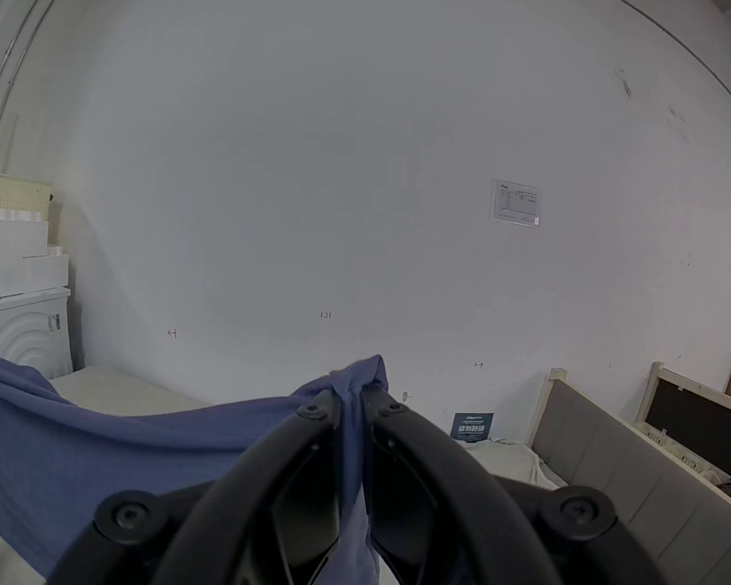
How far away from the viewer does pixel 362,202 sit?
I'd say 1060mm.
How far back from the lens is pixel 452,356?
The depth is 1134mm.
Pixel 387,123 is how far from the camera?
Depth: 1019mm.
Work out how far pixel 210,154 is from the camera's viewpoint.
Looks like 1026mm.
Depth to pixel 250,353, please.
I'd say 1121mm.
